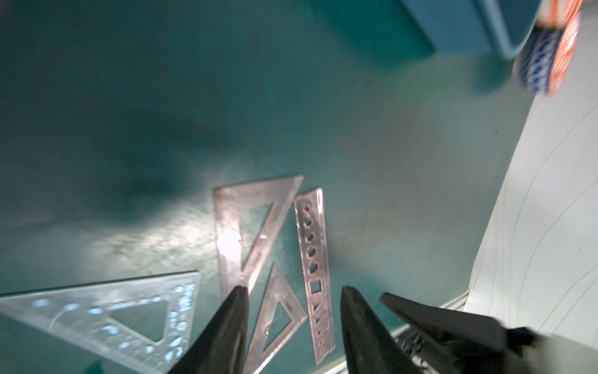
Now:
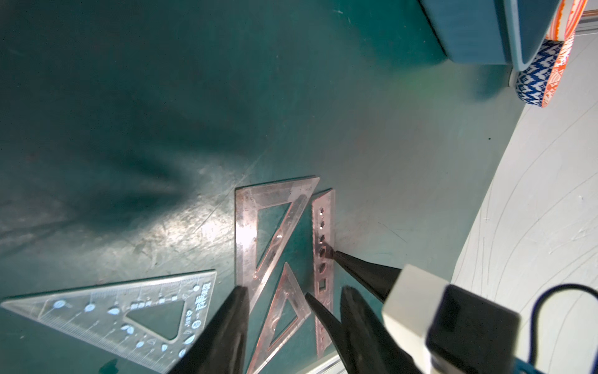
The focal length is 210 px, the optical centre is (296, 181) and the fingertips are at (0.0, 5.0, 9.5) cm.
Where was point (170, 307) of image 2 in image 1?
[153, 308]
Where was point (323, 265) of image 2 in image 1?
[314, 266]
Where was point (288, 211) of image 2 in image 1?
[271, 211]
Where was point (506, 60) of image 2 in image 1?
[491, 47]
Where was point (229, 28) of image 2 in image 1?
[193, 30]
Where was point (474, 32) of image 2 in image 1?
[454, 20]
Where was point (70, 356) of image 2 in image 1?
[54, 355]
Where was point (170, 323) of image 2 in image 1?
[154, 325]
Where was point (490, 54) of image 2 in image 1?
[474, 42]
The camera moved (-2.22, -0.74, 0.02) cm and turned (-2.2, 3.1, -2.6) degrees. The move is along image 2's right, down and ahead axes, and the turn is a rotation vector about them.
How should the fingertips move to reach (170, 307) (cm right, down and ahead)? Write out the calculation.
Match in image 1: (153, 308)
Lens distortion: small
Corrected for the turn = (153, 308) rotated by (2.2, -3.1, 2.6) degrees = (134, 295)
Disparity in x = 134 - 170 = -36 px
Pixels from centre = 134 - 296 = -162 px
Depth = (focal length * move right - pixels from centre * move ahead) / disparity = (210 * (-2.22) - (-162) * 0.02) / (-36) = (-466.2 - (-3.24)) / (-36) = -462.96 / (-36) = 12.9 cm
Right of the camera ≈ -7.7 cm
Down from the camera ≈ 7.3 cm
Offset = (right, down, depth) - fingertips = (-7.7, 7.3, 12.9) - (0.0, 5.0, 9.5) = (-7.7, 2.3, 3.4) cm
Would the fingertips close on that exact spot? no
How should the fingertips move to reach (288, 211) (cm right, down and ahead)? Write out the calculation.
Match in image 1: (271, 211)
Lens distortion: small
Corrected for the turn = (271, 211) rotated by (2.2, -3.1, 2.6) degrees = (258, 202)
Disparity in x = 258 - 288 = -30 px
Pixels from centre = 258 - 296 = -38 px
Depth = (focal length * move right - pixels from centre * move ahead) / disparity = (210 * (-2.22) - (-38) * 0.02) / (-30) = (-466.2 - (-0.76)) / (-30) = -465.44 / (-30) = 15.5 cm
Right of the camera = (x - centre x) * depth / focal length = (288 - 296) * 15.5 / 210 = -0.6 cm
Down from the camera = (y - centre y) * depth / focal length = (211 - 181) * 15.5 / 210 = 2.2 cm
Offset = (right, down, depth) - fingertips = (-0.6, 2.2, 15.5) - (0.0, 5.0, 9.5) = (-0.6, -2.8, 6.0) cm
Would the fingertips close on that exact spot? no
